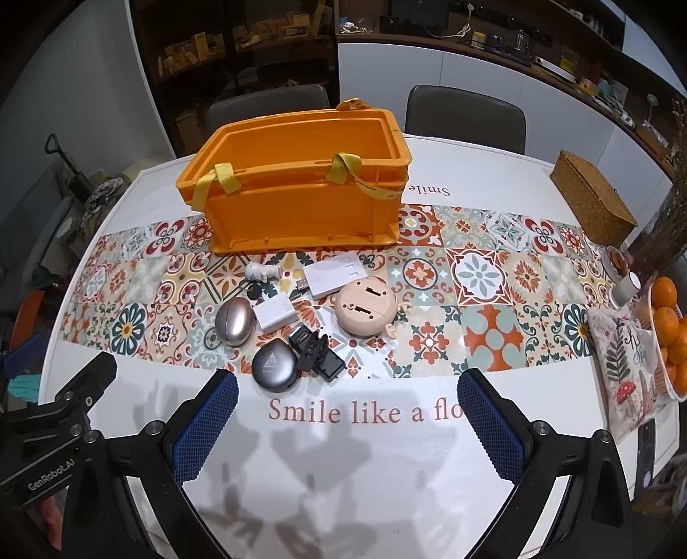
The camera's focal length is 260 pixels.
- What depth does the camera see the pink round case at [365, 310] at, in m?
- 0.292 meters
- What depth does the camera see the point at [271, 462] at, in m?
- 0.240 meters
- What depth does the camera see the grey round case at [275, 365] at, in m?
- 0.271 meters
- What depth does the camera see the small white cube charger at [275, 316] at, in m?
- 0.306 meters
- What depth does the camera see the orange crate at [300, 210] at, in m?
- 0.326 meters
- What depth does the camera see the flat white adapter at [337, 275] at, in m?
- 0.340 meters
